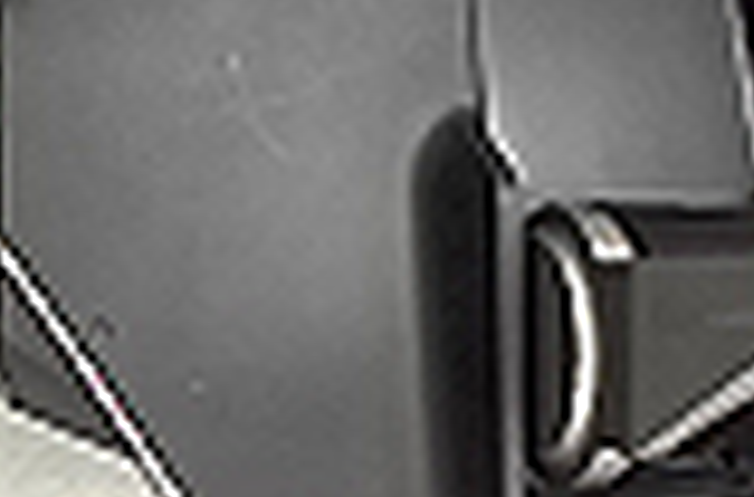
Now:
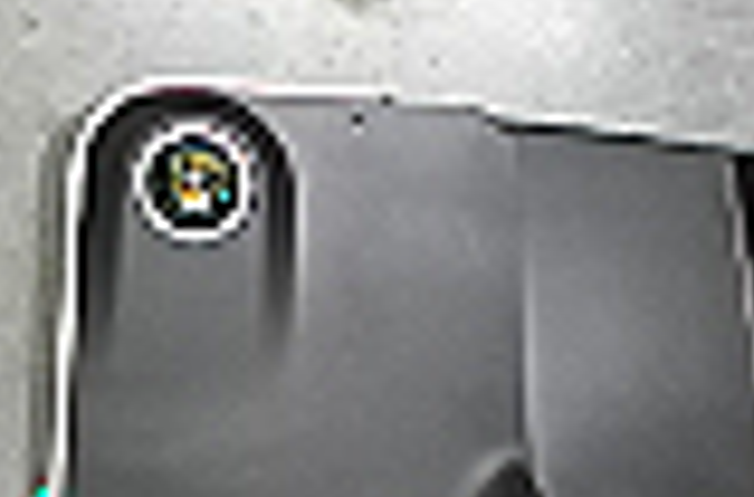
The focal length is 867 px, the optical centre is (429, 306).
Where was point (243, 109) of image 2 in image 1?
out of view
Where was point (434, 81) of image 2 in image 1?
out of view
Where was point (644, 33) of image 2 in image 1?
out of view
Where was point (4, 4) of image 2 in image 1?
out of view
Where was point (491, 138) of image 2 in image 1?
out of view
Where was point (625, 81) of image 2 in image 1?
out of view
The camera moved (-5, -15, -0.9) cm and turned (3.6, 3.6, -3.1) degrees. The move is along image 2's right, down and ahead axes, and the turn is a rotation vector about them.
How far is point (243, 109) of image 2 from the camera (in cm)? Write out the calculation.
In image 1: out of view, so can't triangulate
Estimated depth ≈ 42.8 cm
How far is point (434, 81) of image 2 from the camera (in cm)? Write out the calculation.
In image 1: out of view, so can't triangulate
Estimated depth ≈ 76.4 cm
